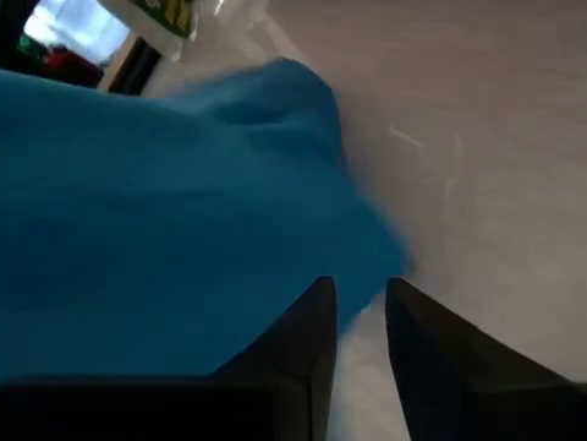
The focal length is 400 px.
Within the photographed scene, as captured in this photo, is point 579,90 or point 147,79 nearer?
point 579,90

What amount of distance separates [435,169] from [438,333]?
8.51 inches

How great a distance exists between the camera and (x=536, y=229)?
0.214m

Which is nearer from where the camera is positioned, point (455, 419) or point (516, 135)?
point (455, 419)

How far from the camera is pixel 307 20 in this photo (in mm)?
415

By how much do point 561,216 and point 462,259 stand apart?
0.192 feet

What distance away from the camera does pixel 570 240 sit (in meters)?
0.201

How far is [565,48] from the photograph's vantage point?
0.237 metres

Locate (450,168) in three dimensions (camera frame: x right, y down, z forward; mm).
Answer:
(106, -35, 259)

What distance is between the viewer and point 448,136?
268mm

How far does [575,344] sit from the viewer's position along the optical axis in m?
0.185

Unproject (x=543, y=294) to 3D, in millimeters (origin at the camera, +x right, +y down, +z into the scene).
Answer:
(134, 40, 201)

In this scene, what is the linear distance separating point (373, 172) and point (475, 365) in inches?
9.81

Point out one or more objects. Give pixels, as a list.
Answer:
- cloth [140,210]

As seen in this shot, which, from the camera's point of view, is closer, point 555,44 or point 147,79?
point 555,44

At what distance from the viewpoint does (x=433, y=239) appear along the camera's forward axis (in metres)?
0.250

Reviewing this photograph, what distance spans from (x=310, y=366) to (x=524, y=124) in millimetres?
242

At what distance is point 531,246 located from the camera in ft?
0.696
